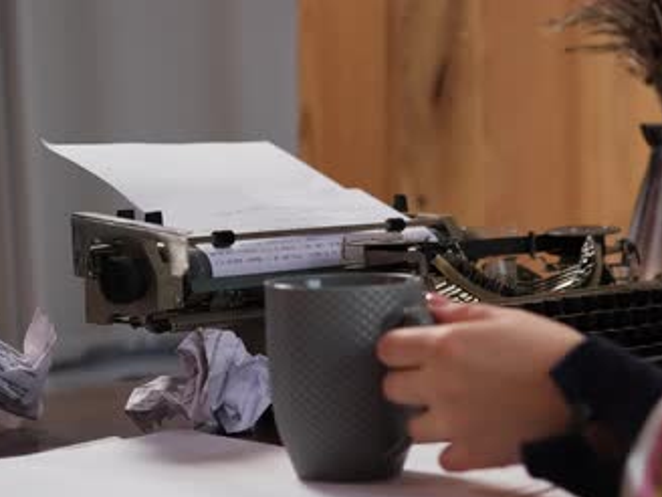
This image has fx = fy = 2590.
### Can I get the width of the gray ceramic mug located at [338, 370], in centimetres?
Roughly 10.0 cm.

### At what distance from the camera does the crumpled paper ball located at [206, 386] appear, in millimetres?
Its depth is about 1425 mm.

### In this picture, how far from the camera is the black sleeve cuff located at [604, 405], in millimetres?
The depth is 1184 mm.

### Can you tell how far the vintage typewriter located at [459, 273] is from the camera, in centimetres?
Depth: 154.7 cm.

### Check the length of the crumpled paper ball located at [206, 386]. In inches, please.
It comes to about 3.2 in.

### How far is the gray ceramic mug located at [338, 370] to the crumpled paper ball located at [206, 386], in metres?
Approximately 0.188 m.

